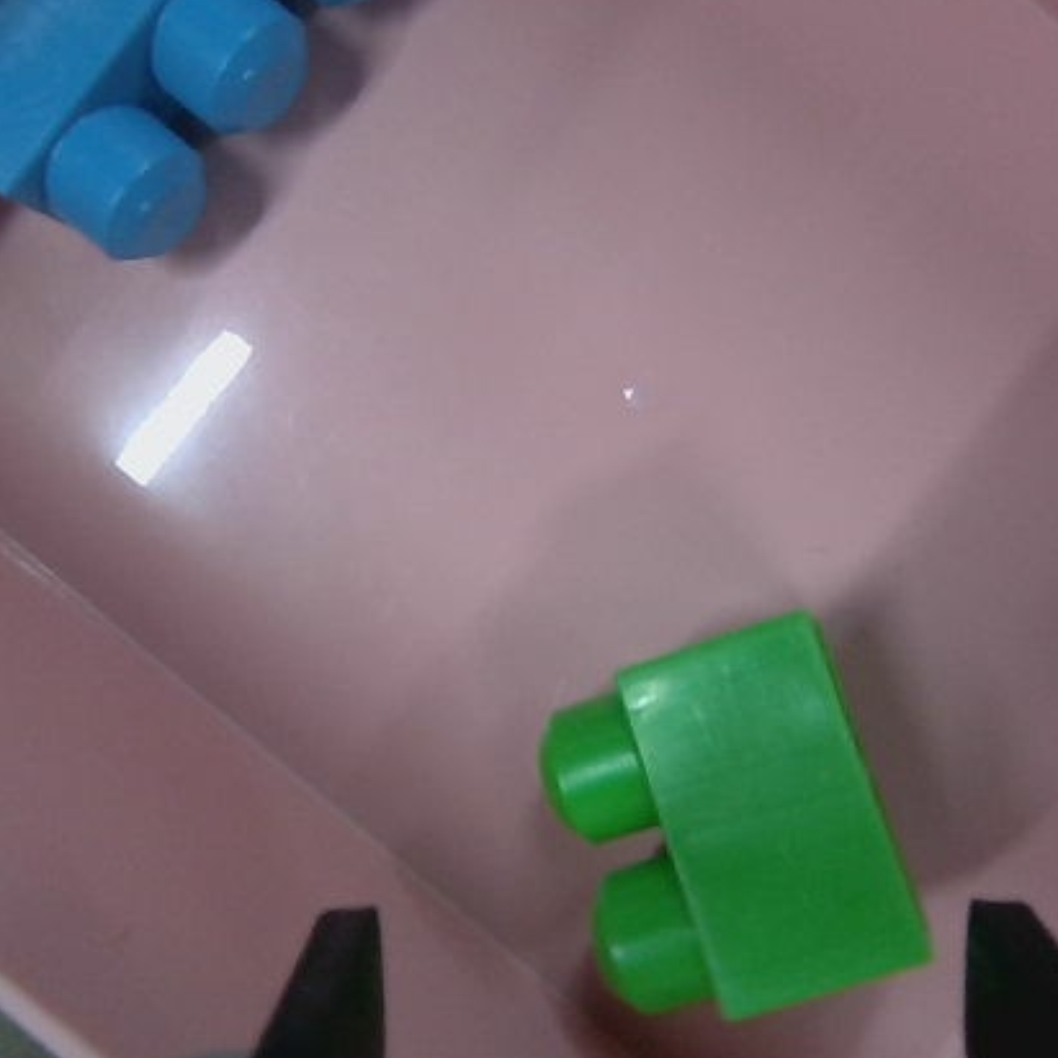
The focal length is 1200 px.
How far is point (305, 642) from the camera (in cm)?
25.6
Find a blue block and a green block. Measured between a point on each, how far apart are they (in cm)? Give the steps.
Blue block: pixel (65, 16), depth ≈ 22.5 cm
Green block: pixel (773, 904), depth ≈ 21.5 cm
Offset in the image plane ≈ 21.0 cm
Depth offset = 22.5 − 21.5 = 1.0 cm
Straight-line distance = √(offset in the image plane² + depth offset²) = √(21.0² + 1.0²) = 21.0 cm
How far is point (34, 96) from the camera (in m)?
0.23
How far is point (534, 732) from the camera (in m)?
0.25
